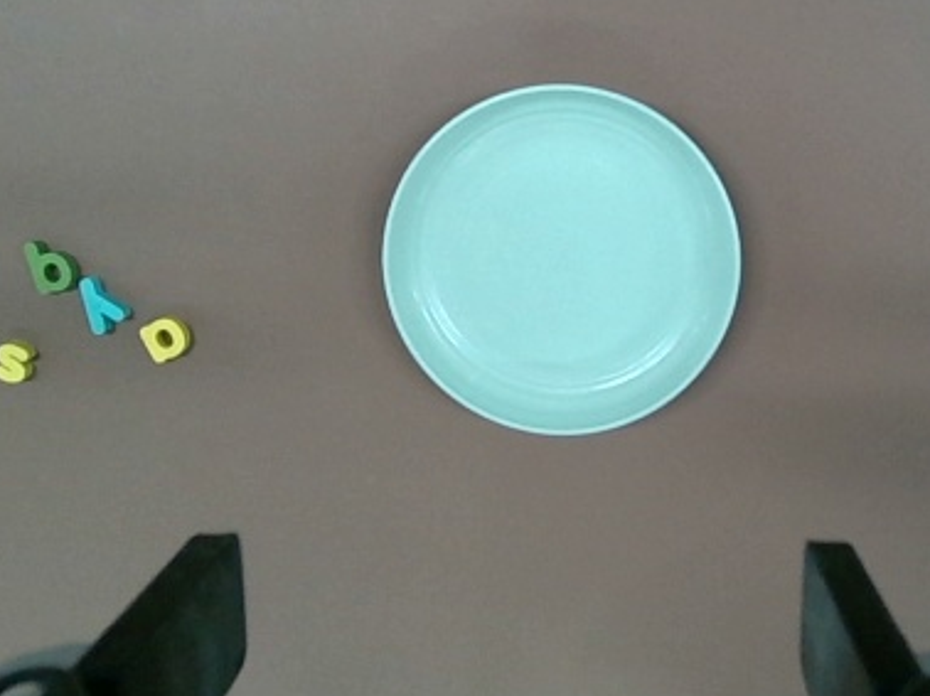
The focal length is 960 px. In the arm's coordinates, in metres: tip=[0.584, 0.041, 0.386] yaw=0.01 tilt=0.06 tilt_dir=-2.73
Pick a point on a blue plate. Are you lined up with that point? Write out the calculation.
Blue plate: at (564, 242)
Where the gripper would land: (606, 225)
Gap right in the picture ≈ -0.025 m
Gap up in the picture ≈ -0.010 m
Picture right, in the arm's axes = (cos(yaw), sin(yaw)) = (cos(0.01), sin(0.01)) = (1.000, 0.010)
Picture up, in the arm's axes = (-sin(yaw), cos(yaw)) = (-0.010, 1.000)
Move = gap right · picture right + gap up · picture up = -0.025 · (1.000, 0.010) + (-0.010) · (-0.010, 1.000) = (-0.025, -0.010) m
Target = tip + move = (0.584, 0.041) + (-0.025, -0.010) = (0.559, 0.031) m
Distance to move = √((-0.025)² + (-0.010)²) = 0.027 m
Lined up (within 0.02 m)? 0.027 ≥ 0.02, so no
